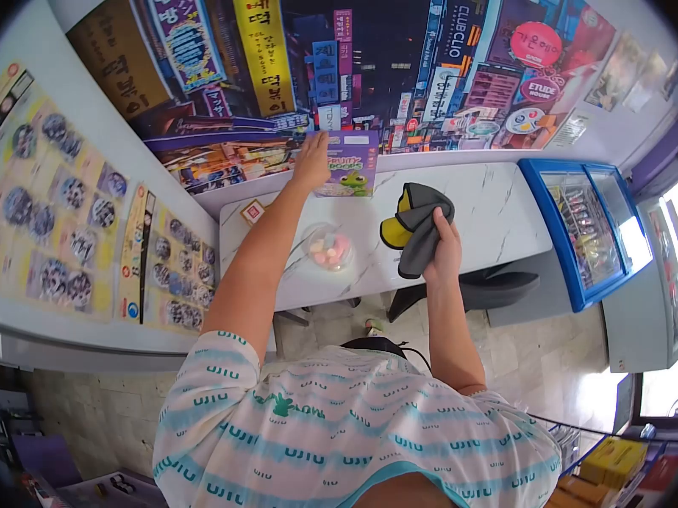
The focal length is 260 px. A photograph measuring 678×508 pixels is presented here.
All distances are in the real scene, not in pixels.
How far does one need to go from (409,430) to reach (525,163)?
1.173 metres

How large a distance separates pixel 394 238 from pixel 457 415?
0.334 metres

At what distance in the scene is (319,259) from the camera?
2.329ft

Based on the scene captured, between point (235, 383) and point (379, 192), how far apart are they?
76.0 centimetres

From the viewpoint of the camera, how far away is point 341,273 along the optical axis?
29.53 inches

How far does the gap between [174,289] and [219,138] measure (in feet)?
1.312

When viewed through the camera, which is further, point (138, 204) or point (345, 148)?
point (345, 148)

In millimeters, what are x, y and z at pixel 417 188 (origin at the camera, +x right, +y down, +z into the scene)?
(133, -110, 417)

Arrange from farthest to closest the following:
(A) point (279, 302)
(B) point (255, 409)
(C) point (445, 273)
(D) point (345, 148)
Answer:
(A) point (279, 302) > (D) point (345, 148) > (C) point (445, 273) > (B) point (255, 409)

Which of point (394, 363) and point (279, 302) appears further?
point (279, 302)

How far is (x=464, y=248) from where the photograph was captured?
0.788 metres

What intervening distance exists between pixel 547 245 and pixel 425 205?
0.750 m

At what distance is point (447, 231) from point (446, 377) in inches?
9.48

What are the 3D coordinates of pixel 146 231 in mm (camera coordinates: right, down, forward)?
(-439, -54, 478)

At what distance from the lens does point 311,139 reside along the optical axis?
54.3 centimetres

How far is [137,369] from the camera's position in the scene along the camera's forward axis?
15.23 inches

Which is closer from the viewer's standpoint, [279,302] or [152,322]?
[152,322]

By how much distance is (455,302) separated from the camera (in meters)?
0.381

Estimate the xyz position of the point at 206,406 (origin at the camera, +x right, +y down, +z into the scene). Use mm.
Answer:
(-107, 122, 163)

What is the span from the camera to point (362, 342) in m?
0.601

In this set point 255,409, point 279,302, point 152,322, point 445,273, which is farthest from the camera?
point 279,302

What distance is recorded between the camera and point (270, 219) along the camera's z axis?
390 millimetres

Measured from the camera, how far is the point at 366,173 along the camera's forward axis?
2.352 feet
